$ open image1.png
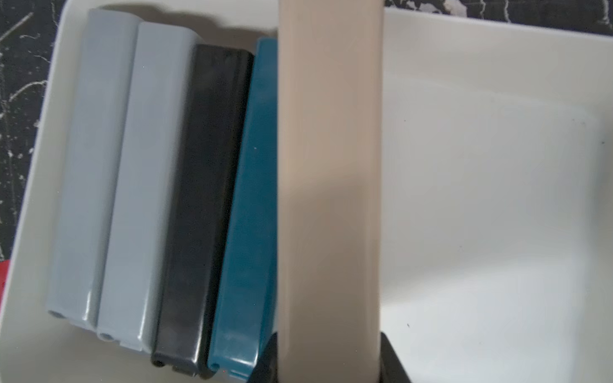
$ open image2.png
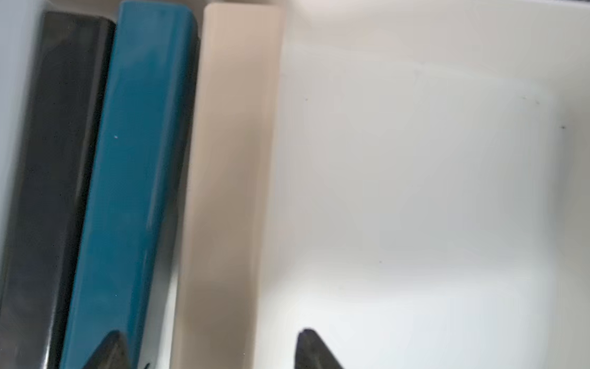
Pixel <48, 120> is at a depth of 10 centimeters.
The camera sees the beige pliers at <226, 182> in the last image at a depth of 11 centimeters.
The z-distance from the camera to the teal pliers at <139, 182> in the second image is 11 centimeters.
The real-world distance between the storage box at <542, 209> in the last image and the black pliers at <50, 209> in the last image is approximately 18 centimeters.
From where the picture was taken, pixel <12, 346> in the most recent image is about 11 centimeters away.
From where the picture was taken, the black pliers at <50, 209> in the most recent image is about 10 centimeters away.
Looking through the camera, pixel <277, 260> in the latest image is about 15 centimeters away.
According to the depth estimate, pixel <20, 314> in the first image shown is 14 centimeters from the camera.
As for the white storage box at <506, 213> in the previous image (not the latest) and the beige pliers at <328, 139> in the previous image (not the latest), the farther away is the white storage box.
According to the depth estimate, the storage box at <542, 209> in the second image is 16 centimeters from the camera.
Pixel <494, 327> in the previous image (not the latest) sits 13 centimeters from the camera.
